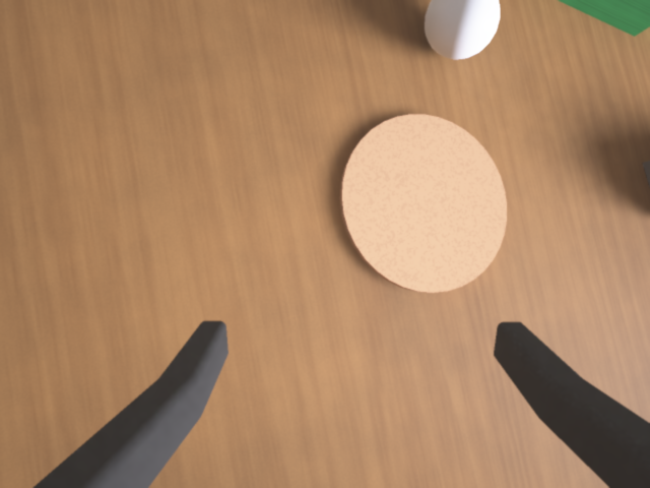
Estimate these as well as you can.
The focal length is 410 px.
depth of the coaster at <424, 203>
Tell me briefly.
Somewhere near 22.6cm.
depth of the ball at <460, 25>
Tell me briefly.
Somewhere near 21.3cm.
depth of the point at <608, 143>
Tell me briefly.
Somewhere near 27.1cm.
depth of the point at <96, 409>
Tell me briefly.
Somewhere near 17.8cm.
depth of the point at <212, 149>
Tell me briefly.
Somewhere near 20.5cm.
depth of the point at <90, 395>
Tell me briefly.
Somewhere near 17.8cm.
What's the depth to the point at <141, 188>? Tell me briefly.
About 19.4cm.
